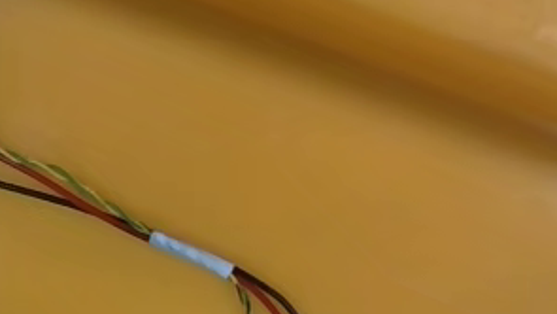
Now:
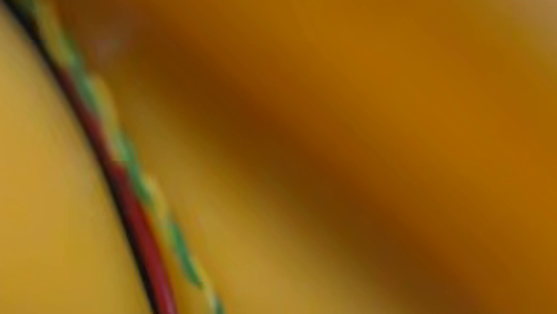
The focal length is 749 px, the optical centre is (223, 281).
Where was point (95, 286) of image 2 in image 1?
[122, 97]
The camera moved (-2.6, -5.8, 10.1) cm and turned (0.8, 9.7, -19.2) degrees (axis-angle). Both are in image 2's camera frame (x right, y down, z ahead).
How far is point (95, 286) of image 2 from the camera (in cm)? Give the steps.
In image 1: (122, 97)
Lens distortion: small
Corrected for the turn = (122, 97) rotated by (-0.8, -9.7, 19.2) degrees = (59, 57)
Disparity in y = 57 - 286 = -229 px
Pixels from centre = 57 - 281 = -224 px
Depth = (focal length × move down - pixels from centre × move ahead) / disparity = (749 × (-5.8) - (-224) × 10.1) / (-229) = (-4344.2 - (-2262.4)) / (-229) = -2081.8 / (-229) = 9.1 cm
